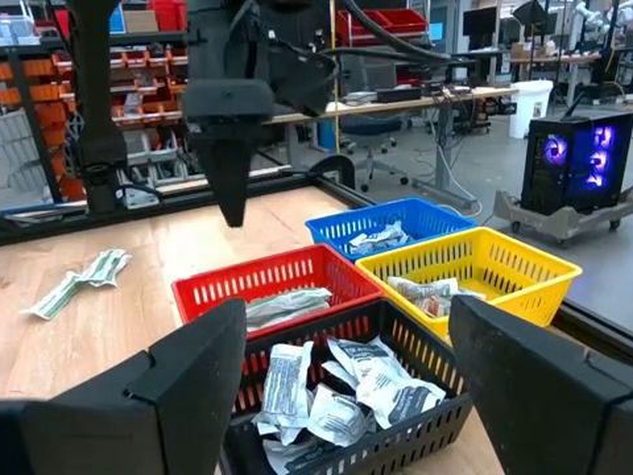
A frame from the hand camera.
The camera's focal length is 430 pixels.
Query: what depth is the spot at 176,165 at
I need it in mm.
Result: 2305 millimetres.
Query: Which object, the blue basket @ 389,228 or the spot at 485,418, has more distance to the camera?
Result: The blue basket @ 389,228.
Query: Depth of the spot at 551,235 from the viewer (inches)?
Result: 89.5 inches.
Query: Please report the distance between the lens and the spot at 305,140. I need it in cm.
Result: 372.6 centimetres.
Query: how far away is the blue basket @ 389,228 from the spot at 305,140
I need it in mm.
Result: 3367 millimetres.
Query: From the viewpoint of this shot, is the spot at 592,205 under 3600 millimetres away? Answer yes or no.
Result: Yes.
